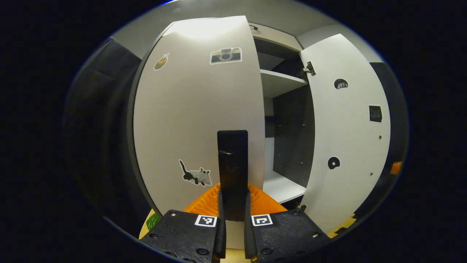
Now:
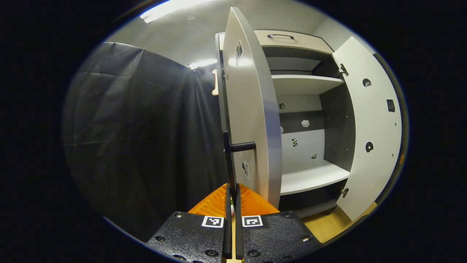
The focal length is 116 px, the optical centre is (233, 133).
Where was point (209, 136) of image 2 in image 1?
hidden
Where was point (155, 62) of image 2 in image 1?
[111, 50]
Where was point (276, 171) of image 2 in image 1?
moved
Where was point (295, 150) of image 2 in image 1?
hidden
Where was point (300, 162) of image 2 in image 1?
hidden
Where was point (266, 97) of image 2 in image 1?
moved
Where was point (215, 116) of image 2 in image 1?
hidden
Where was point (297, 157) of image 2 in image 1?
hidden
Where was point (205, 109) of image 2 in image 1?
hidden
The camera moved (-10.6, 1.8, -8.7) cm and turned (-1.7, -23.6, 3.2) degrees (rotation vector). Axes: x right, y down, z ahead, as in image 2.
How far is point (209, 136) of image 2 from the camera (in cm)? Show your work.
Same point in image 1: hidden, so can't triangulate
Depth ≈ 105.5 cm
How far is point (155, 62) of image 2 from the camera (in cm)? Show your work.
Same point in image 1: (111, 50)
Lens distortion: too large to triangulate
Depth ≈ 52.4 cm
